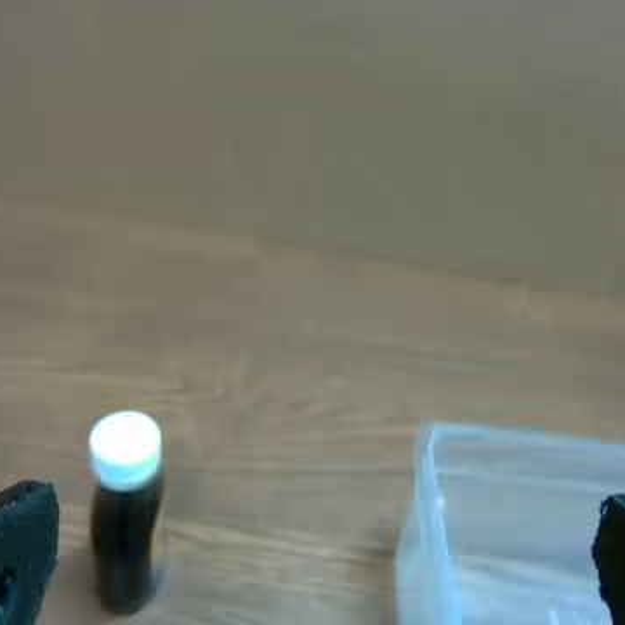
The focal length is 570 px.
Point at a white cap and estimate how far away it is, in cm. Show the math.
Pixel: (124, 441)
Edges: (125, 412), (125, 490)
Size in pixels = 490 - 412 = 78 px
Real size ≈ 3.4 cm
Distance from the camera = focal length × real size / size in pixels = 570 × 3.4 / 78 = 24.8 cm
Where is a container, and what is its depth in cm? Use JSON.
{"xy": [493, 563], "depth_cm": 35.1}
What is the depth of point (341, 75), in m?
0.54
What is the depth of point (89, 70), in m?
0.54
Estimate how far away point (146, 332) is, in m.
0.48
